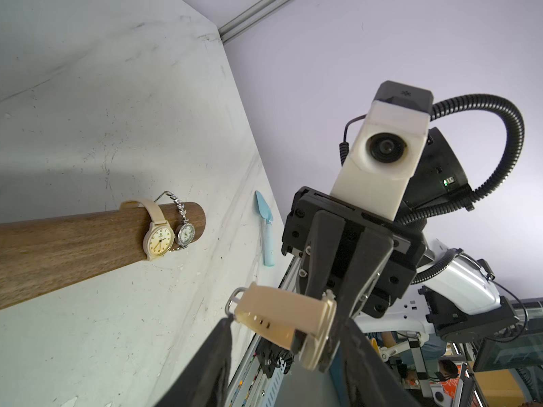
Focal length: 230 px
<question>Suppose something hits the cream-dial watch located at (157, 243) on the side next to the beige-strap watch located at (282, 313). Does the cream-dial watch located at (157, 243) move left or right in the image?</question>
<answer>left</answer>
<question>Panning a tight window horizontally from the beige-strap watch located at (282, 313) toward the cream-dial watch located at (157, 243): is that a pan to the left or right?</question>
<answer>left</answer>
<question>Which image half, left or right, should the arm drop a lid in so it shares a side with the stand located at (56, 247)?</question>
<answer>left</answer>
